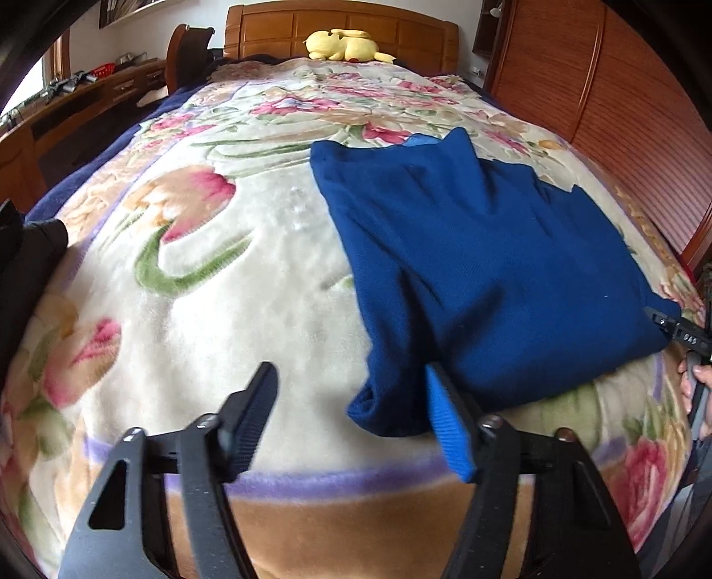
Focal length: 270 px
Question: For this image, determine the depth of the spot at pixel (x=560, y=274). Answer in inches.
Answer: around 6.1 in

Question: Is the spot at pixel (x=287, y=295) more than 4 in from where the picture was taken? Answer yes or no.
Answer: yes

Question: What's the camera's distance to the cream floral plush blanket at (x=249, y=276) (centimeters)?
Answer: around 16.5 cm

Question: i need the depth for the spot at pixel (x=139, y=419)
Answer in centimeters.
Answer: around 9.8 cm

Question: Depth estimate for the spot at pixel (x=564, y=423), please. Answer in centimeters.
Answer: around 11.5 cm

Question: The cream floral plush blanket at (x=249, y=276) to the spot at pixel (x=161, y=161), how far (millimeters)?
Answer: around 289 mm

